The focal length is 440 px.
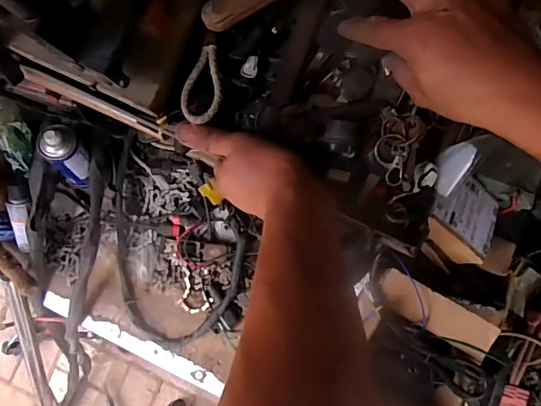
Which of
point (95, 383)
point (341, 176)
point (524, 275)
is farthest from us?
point (95, 383)

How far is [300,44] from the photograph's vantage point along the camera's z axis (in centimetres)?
36.0

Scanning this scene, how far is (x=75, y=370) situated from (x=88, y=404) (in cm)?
12.8

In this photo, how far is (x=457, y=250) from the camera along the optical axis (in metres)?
0.543

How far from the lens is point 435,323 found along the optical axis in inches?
20.68

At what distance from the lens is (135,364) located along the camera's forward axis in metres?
1.251

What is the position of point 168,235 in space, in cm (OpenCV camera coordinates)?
(-20.7, 6.4, 90.5)

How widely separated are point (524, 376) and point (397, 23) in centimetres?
79.0

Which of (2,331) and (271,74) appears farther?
(2,331)

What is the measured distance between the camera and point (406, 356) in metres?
0.529

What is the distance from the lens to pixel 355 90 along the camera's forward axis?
1.226 ft

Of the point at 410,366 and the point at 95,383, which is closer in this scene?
the point at 410,366

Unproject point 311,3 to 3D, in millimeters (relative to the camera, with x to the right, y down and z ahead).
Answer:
(33, -162, 354)

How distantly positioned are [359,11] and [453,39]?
0.346 feet

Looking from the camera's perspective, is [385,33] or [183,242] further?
[183,242]

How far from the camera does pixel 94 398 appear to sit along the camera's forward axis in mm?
1241

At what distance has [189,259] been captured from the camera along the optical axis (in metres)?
0.905

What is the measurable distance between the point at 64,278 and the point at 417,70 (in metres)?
0.872

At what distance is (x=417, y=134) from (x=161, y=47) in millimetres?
210

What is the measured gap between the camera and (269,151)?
32.9 cm

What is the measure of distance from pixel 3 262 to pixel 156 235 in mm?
289

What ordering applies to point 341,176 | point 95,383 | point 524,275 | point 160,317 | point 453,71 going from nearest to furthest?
point 453,71
point 341,176
point 524,275
point 160,317
point 95,383

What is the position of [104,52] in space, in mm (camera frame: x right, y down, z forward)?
(-113, -103, 300)
